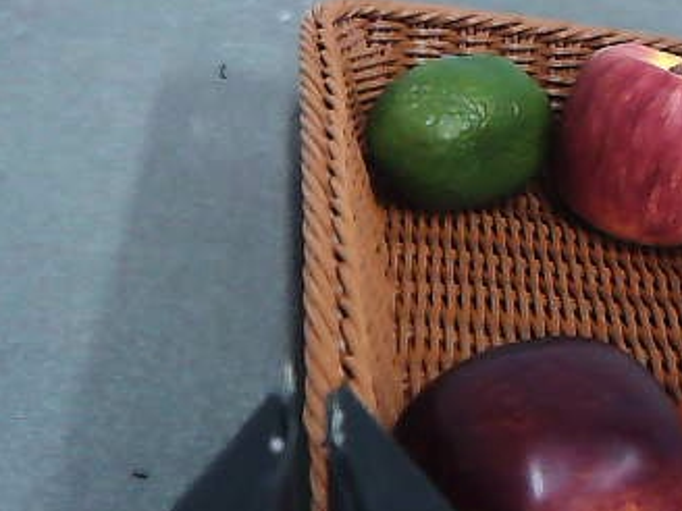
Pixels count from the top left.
Work out how far the red-yellow apple located at x=658, y=140 is from the camera's viewpoint. Use cm. Answer in a sentence. The red-yellow apple located at x=658, y=140 sits 33.1 cm from the camera.
How far into the scene is the basket located at x=346, y=258, counting from the camera? Use cm. Answer in a sentence. The distance from the camera to the basket located at x=346, y=258 is 24.4 cm.
Guess how far the dark reddish-brown egg located at x=574, y=466 is from the lens. Use cm. Answer in a sentence. The dark reddish-brown egg located at x=574, y=466 lies at roughly 19.7 cm from the camera.
Quick one: the spot at x=77, y=52 or the spot at x=614, y=379, which is farther out from the camera? Answer in a sentence. Of the spot at x=614, y=379 and the spot at x=77, y=52, the more distant from the viewpoint is the spot at x=77, y=52.
What's the camera depth reading for the spot at x=620, y=441? Use cm. Answer in a sentence. Along the camera's viewing axis, the spot at x=620, y=441 is 20.1 cm out.
Find the distance between the spot at x=487, y=206 and the camera. Use cm. Answer in a sentence. The distance from the camera to the spot at x=487, y=206 is 37.5 cm.
What's the camera's distance to the spot at x=423, y=140? Use cm. Answer in a sentence. Measured from the camera, the spot at x=423, y=140 is 33.4 cm away.
